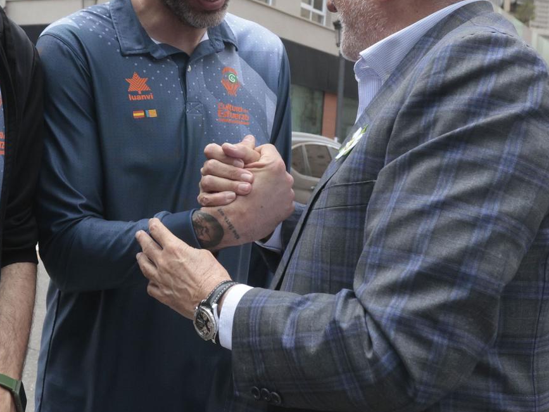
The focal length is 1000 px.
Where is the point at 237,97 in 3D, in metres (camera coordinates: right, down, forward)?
(-0.09, -0.27, 2.50)

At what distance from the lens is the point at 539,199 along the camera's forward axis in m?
1.64

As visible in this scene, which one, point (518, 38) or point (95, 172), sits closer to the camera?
point (518, 38)

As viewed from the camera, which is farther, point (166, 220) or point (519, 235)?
point (166, 220)

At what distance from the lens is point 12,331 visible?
6.54 feet

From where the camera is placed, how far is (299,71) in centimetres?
2908

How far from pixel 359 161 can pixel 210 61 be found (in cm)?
83

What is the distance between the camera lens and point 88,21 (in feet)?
7.79

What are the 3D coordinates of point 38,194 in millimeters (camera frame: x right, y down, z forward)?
(-530, -24, 2227)

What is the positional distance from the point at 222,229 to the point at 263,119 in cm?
57

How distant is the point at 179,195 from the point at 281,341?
0.75m

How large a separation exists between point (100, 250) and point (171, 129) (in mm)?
369

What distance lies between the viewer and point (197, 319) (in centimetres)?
184

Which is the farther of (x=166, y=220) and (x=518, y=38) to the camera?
(x=166, y=220)

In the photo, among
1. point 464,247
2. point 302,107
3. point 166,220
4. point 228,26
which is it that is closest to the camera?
point 464,247

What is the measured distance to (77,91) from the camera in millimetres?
2260

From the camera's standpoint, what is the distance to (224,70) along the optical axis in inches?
98.4

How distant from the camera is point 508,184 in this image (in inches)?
63.2

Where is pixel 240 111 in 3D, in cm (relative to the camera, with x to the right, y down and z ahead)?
(-9, -24, 249)

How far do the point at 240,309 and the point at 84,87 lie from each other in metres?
0.80

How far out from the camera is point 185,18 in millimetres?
2381

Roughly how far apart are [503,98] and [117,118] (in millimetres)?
968

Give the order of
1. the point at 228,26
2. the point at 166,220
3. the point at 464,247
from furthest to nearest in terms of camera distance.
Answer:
1. the point at 228,26
2. the point at 166,220
3. the point at 464,247
